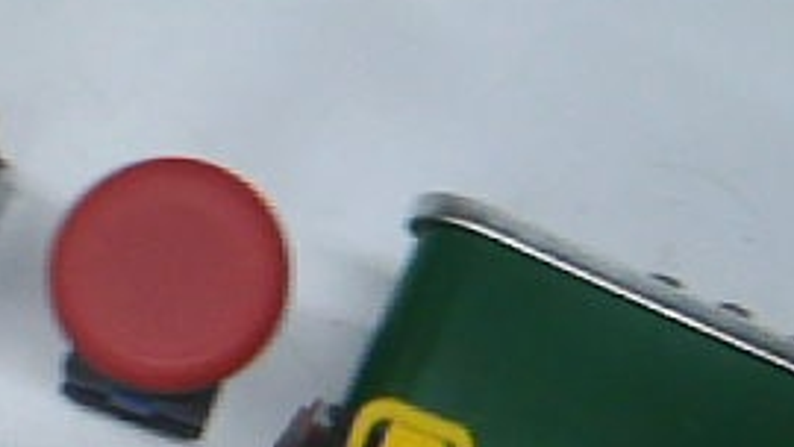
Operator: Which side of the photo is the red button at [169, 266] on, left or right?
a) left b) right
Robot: a) left
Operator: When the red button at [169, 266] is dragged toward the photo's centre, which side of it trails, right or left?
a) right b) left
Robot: b) left
